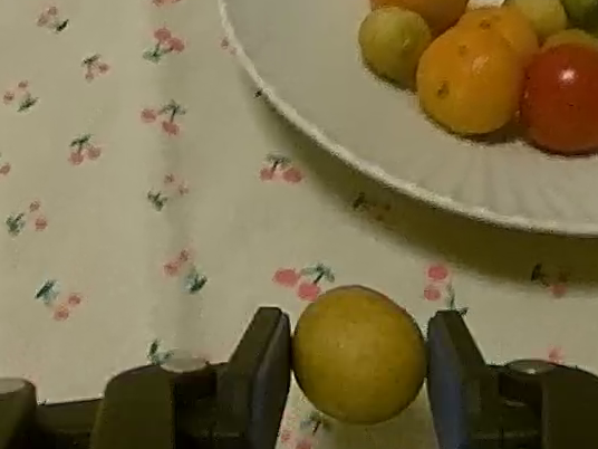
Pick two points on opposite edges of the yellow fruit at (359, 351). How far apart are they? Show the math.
True span ~ 2.5 cm
Opposite edges: (359, 286), (359, 424)
Apparent span = 424 - 286 = 138 px
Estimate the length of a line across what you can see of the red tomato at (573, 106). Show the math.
True span ~ 3.9 cm
Opposite edges: (573, 38), (573, 155)
Apparent span = 155 - 38 = 117 px
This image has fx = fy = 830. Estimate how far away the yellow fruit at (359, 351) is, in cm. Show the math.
Depth = focal length * true span / apparent span = 830 * 2.5 / 138 = 15.0 cm
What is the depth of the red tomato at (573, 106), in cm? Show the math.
Depth = focal length * true span / apparent span = 830 * 3.9 / 117 = 27.7 cm
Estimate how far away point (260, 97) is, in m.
0.294
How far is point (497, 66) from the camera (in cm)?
26.8
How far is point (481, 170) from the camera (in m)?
0.261
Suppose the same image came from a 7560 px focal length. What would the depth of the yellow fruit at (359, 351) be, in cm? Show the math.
Depth = focal length * true span / apparent span = 7560 * 2.5 / 138 = 137.0 cm
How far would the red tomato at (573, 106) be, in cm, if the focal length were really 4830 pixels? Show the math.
Depth = focal length * true span / apparent span = 4830 * 3.9 / 117 = 161.0 cm
